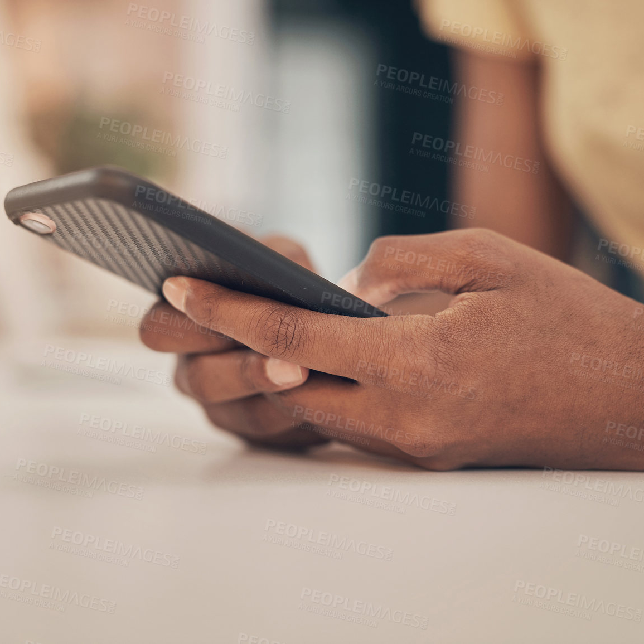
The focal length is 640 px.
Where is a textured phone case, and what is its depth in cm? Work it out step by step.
Location: (166, 240)
Opposite edges: (13, 190), (383, 315)
Size in the image = sqrt((383 - 13)^2 + (315 - 190)^2) = 391 px
Real size: about 11.5 cm
Distance = focal length * real size / size in the image = 640 * 11.5 / 391 = 18.8 cm
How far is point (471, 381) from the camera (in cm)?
21.6
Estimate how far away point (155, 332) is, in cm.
26.5
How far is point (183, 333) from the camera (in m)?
0.262
